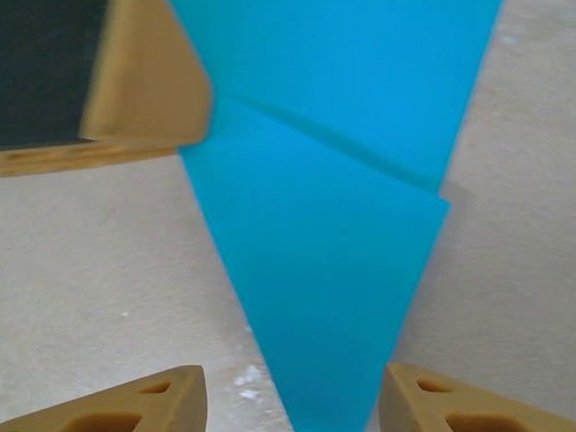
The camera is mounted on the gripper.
(1) What's the z-distance of the paper plane at x=328, y=236 from the camera?
A) 17.8in
B) 5.7in
C) 3.3in
D) 10.1in
Solution: B)
(2) I need the actual distance from point x=89, y=115 to the paper plane at x=328, y=236, not the on-screen one.
A) 12.1in
B) 6.4in
C) 3.4in
Solution: C)
(3) What is the distance between point x=106, y=74 and point x=507, y=4, measured point to point?
A) 5.5in
B) 11.3in
C) 2.7in
Solution: A)
(4) Please compute the straight-line distance between point x=525, y=365 and point x=288, y=339.
A) 2.8in
B) 4.2in
Solution: A)
(5) Point x=525, y=365 is it farther from camera than point x=76, y=326?
A) No
B) Yes
Solution: A)
(6) Tell me the distance from the viewpoint to point x=237, y=324.
A) 6.0in
B) 1.0in
C) 3.3in
D) 1.8in
Solution: A)
